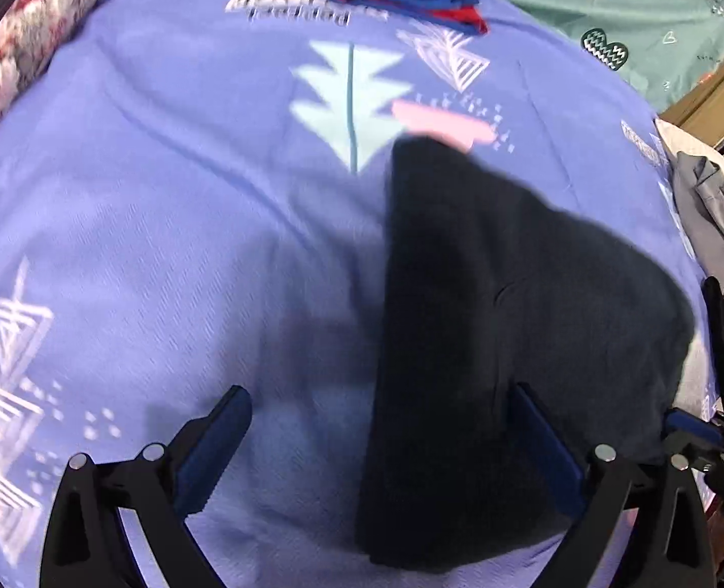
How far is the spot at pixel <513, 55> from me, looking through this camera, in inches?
11 inches or so.
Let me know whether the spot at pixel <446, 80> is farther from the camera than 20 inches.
no
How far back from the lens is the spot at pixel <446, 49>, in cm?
25 centimeters or so.
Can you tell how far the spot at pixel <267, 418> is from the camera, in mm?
117 millimeters, roughly.
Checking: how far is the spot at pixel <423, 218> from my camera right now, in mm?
Somewhere near 115 millimeters.
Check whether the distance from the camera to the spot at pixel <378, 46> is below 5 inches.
no
